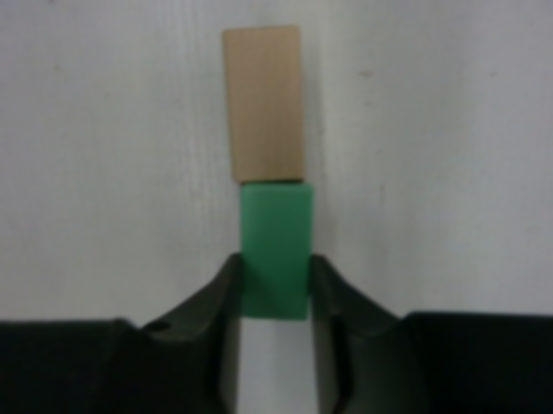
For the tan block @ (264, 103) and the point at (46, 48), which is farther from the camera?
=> The point at (46, 48).
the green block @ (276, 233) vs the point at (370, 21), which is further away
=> The point at (370, 21).
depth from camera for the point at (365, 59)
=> About 16.7 centimeters.
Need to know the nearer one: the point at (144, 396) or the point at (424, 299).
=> The point at (144, 396).
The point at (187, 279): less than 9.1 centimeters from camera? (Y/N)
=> N.
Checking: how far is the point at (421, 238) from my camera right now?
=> About 18.5 centimeters.
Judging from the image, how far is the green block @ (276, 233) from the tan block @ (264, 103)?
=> About 5.1 centimeters.
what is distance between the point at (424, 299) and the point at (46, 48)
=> About 23.9 centimeters.
